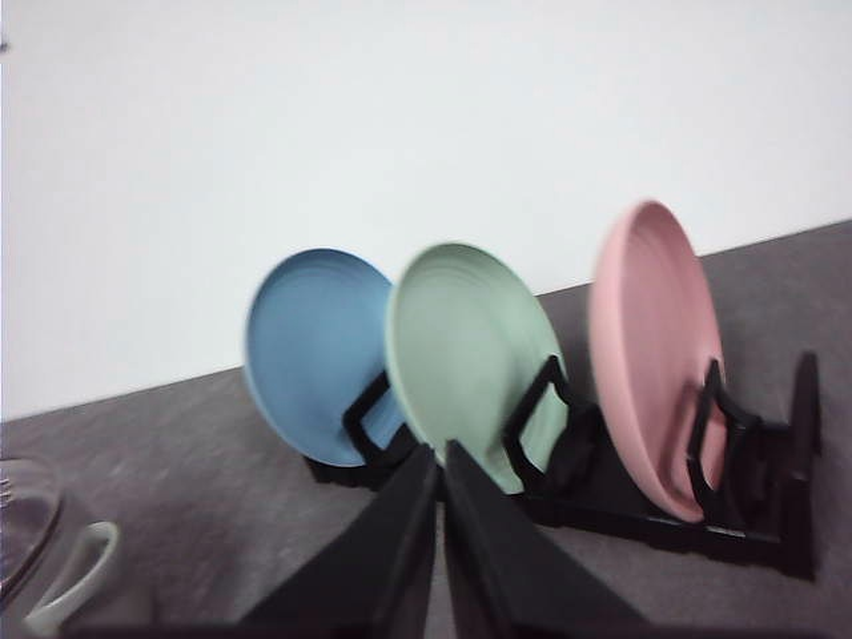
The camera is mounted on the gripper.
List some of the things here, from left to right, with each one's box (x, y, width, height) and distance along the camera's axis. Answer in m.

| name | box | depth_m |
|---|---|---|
| blue plate | [245, 249, 158, 218] | 0.553 |
| green plate | [386, 244, 181, 250] | 0.494 |
| pink plate | [590, 202, 136, 320] | 0.422 |

